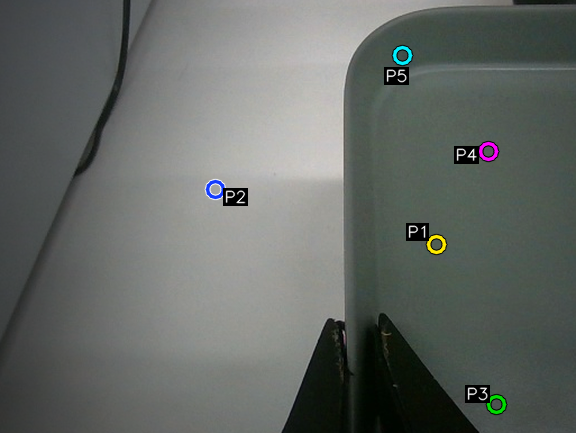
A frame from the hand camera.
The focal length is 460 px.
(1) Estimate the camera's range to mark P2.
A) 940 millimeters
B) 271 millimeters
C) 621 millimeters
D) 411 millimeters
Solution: B
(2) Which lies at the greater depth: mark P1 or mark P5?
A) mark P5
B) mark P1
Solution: A
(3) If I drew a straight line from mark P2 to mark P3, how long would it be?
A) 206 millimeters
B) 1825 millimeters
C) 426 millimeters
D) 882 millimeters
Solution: A
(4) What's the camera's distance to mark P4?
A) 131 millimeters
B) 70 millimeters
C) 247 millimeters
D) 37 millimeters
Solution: A
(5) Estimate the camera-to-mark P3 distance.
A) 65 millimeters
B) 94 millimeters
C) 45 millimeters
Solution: B
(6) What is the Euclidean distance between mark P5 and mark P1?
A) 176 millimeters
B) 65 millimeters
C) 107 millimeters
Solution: B
